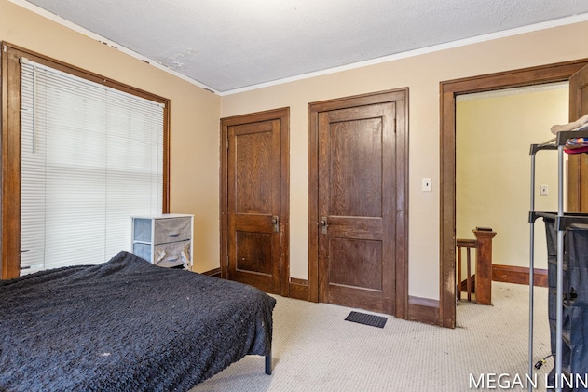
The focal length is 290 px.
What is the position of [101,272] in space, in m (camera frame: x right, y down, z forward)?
(-1.28, 0.51, 1.96)

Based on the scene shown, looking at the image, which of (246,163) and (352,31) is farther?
(246,163)

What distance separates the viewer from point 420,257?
2.60m

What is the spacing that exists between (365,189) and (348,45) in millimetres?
1295

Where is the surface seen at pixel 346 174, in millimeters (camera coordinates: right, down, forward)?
(522, -214, 2937)

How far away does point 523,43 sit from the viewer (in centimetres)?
225

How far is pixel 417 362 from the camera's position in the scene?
1973mm

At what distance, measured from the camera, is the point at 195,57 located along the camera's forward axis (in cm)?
275

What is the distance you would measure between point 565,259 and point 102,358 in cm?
194

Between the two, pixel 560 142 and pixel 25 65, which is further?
pixel 25 65

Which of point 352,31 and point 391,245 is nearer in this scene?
point 352,31

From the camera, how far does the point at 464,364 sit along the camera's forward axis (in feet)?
6.37

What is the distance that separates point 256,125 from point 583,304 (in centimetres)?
303

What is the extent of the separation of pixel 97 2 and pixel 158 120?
3.61 ft

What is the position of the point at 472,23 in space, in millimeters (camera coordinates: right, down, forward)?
(1336, -1287, 2191)

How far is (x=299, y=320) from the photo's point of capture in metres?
2.63

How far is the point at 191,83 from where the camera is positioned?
326 cm

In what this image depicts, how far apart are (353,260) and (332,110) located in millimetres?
1526

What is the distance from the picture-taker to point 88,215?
7.85ft

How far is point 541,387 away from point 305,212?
216 centimetres

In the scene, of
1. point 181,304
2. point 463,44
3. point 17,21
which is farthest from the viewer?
point 463,44

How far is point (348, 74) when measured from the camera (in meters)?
2.93

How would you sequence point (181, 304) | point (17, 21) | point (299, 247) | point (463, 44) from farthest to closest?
point (299, 247) → point (463, 44) → point (17, 21) → point (181, 304)
